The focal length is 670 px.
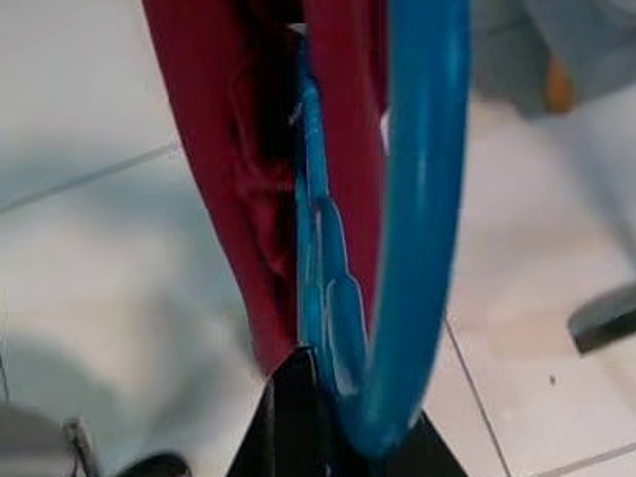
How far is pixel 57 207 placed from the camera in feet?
3.13

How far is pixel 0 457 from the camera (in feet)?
1.31

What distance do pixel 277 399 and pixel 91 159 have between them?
958 mm

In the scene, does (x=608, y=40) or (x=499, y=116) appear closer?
(x=608, y=40)

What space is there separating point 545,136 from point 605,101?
9.6 centimetres

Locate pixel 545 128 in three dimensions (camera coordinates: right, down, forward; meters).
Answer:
(0.304, -0.147, 0.932)

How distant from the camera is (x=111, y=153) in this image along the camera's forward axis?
3.188 ft

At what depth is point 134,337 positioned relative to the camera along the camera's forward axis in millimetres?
879

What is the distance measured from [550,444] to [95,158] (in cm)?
72.3

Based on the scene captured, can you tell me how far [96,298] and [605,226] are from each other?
67.5 centimetres

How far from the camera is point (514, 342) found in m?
0.83

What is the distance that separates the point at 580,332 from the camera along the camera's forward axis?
2.721 ft

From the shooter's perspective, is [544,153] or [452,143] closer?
[452,143]

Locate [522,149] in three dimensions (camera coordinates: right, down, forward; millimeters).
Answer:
(271, -117, 922)

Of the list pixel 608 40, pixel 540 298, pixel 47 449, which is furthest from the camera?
pixel 540 298

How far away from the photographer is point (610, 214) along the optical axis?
88.1cm

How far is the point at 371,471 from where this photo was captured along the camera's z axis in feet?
0.24

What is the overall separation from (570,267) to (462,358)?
0.18 meters

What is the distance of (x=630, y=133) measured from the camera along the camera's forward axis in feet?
3.02

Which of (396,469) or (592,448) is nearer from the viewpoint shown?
(396,469)

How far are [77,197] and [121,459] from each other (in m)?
0.38

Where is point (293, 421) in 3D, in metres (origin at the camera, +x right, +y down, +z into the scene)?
(-0.003, 0.022, 0.079)

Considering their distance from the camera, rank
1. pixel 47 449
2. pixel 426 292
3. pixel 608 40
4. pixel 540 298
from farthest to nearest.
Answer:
pixel 540 298
pixel 608 40
pixel 47 449
pixel 426 292
